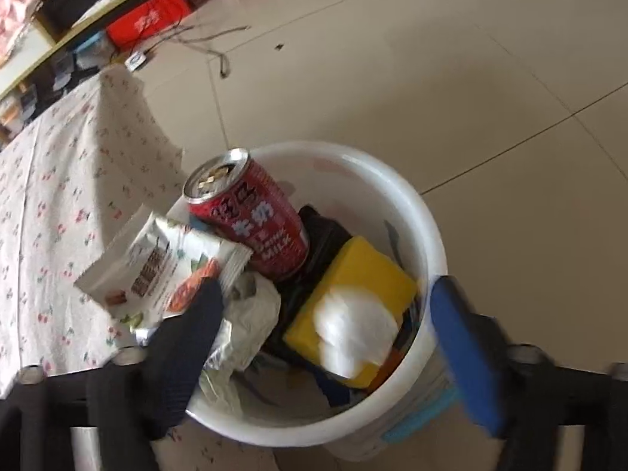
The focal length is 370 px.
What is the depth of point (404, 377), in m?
0.15
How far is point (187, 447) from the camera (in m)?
0.17
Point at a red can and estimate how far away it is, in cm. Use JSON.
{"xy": [230, 192], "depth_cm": 19.9}
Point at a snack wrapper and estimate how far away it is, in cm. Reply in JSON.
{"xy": [157, 262], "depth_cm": 21.0}
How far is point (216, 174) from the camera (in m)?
0.21
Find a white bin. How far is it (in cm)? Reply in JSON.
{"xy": [349, 186], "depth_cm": 25.1}
